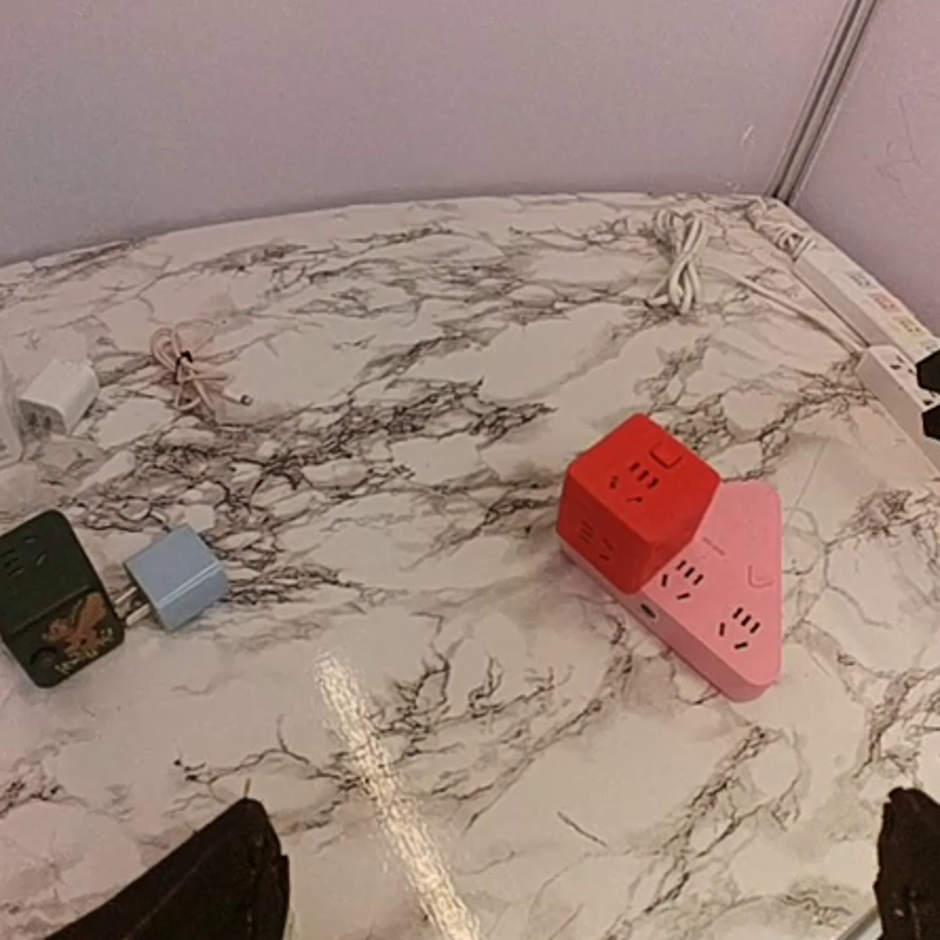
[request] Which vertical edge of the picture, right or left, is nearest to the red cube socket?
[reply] right
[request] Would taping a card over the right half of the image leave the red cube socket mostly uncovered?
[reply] no
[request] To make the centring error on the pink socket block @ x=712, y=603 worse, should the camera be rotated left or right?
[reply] left
